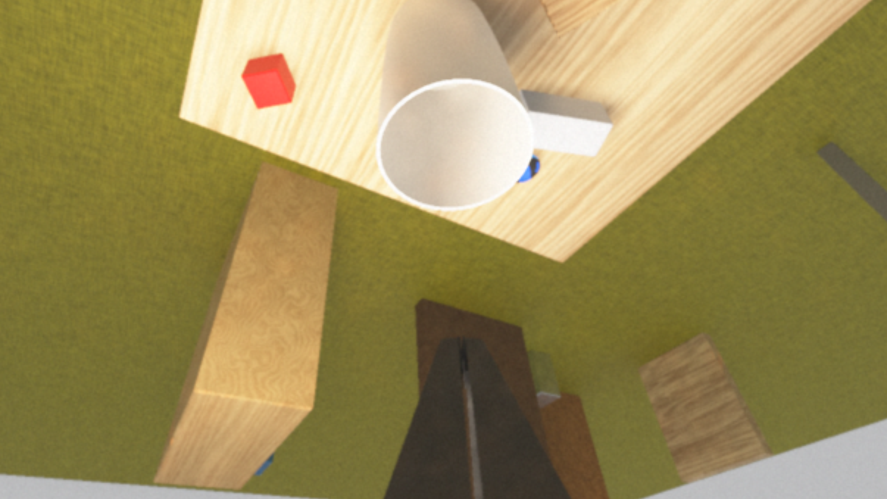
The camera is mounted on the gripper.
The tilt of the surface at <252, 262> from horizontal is 90 degrees.
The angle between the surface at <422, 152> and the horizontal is 88 degrees.
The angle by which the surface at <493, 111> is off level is 88 degrees.
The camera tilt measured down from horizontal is 41 degrees.
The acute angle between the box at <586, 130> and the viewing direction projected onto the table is 73 degrees.
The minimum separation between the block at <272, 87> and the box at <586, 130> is 26 cm.
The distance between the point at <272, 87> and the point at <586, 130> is 36 cm.
